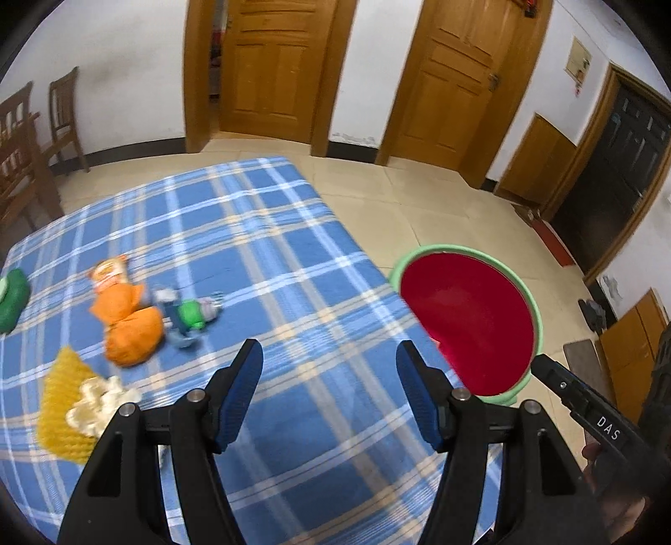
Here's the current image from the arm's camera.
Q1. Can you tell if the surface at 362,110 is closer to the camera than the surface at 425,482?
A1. nope

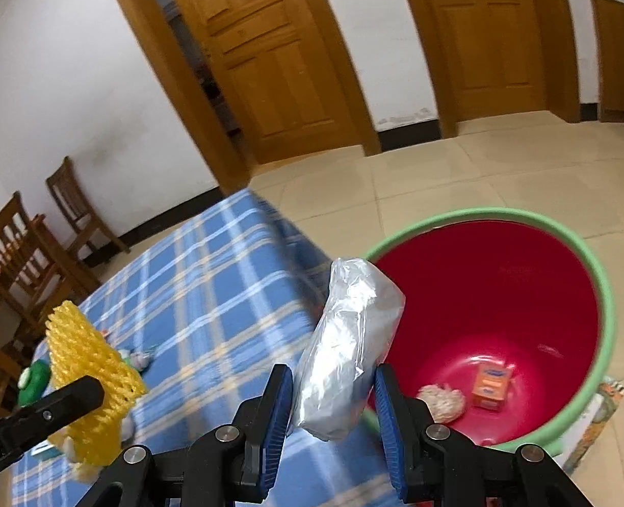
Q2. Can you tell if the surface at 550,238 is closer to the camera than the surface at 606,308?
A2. nope

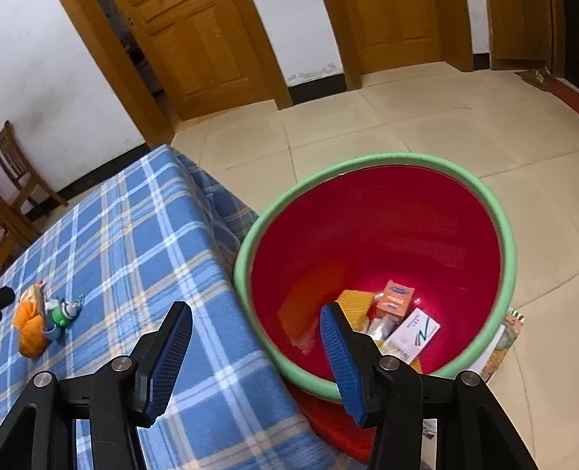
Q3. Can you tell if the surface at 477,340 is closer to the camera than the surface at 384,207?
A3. yep

